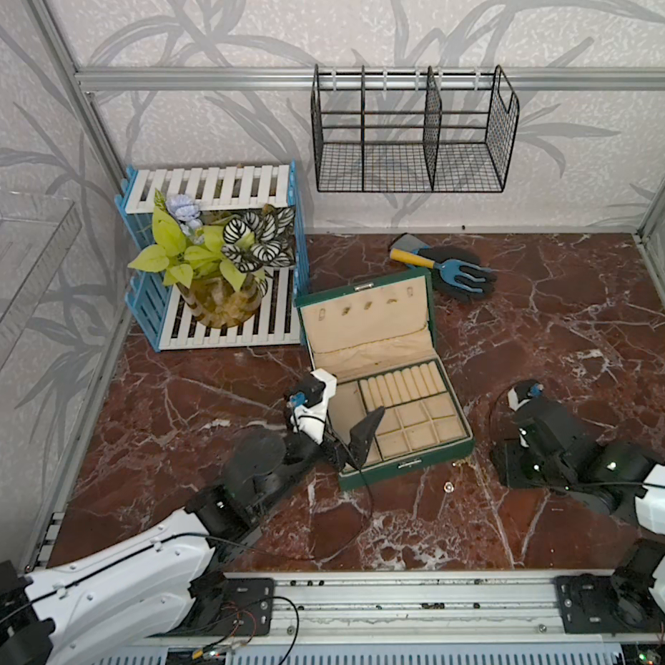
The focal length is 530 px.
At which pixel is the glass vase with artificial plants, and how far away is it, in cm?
(218, 262), 85.0 cm
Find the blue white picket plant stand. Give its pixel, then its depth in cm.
(216, 256), 85.1 cm
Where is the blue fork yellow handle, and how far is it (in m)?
(451, 271), 1.128 m
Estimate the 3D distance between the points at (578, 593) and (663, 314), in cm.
59.3
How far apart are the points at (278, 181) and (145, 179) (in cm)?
23.9
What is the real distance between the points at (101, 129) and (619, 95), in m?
1.006
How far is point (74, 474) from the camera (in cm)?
89.8
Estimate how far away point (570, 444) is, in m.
0.632
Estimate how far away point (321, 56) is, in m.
0.954
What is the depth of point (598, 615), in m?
0.737
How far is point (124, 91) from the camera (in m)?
0.994
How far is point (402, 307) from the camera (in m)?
0.910
